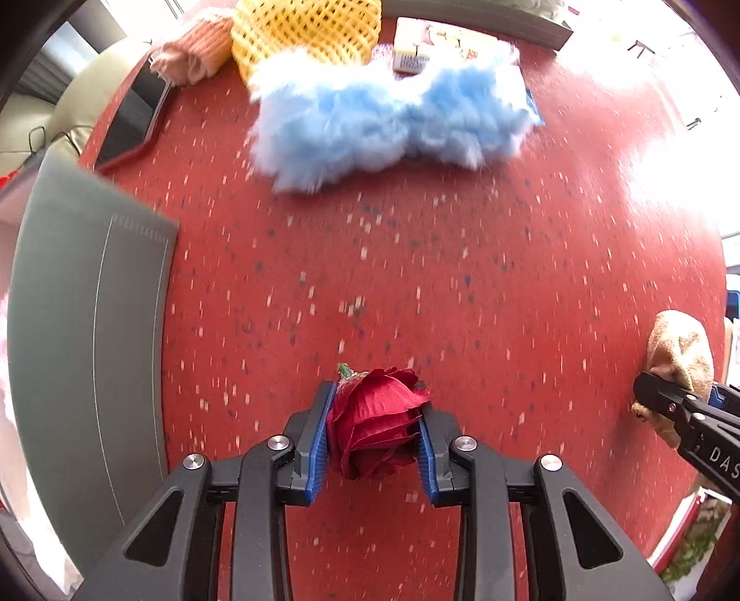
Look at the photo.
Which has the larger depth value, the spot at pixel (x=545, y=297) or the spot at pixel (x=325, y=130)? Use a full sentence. Looking at the spot at pixel (x=545, y=297) and the spot at pixel (x=325, y=130), the one further back is the spot at pixel (x=545, y=297).
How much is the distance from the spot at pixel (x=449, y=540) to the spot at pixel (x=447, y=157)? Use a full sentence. The 3D distance between the spot at pixel (x=449, y=540) and the spot at pixel (x=447, y=157) comes to 20.9 centimetres.
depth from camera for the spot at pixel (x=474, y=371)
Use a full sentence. The spot at pixel (x=474, y=371) has a depth from the camera of 13.0 centimetres.
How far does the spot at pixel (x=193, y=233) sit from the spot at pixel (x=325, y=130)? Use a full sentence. Between the spot at pixel (x=325, y=130) and the spot at pixel (x=193, y=233), the distance is 9.2 centimetres.
